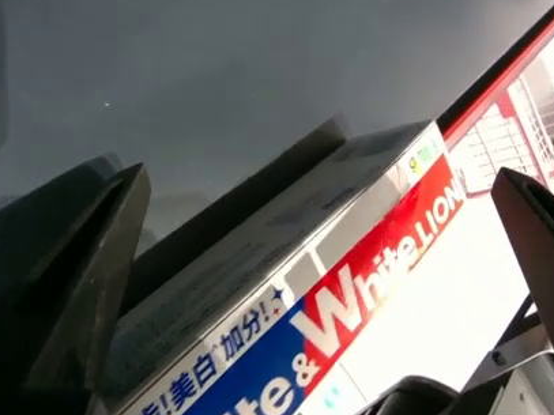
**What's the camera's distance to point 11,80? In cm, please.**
Maybe 12.6 centimetres.

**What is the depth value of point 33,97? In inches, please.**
Roughly 5.0 inches.

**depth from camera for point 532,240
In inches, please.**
4.1 inches.

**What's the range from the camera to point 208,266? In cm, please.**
It's roughly 13.8 centimetres from the lens.

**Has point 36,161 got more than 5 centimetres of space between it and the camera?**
yes

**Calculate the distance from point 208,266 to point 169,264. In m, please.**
Roughly 0.015 metres.

